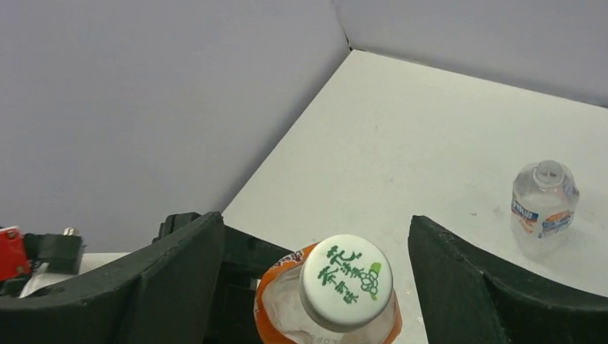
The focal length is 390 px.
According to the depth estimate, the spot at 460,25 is 69.2 centimeters from the camera.
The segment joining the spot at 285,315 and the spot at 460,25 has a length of 69.7 centimeters.
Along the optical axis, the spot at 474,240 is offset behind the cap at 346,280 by 47.7 centimeters.
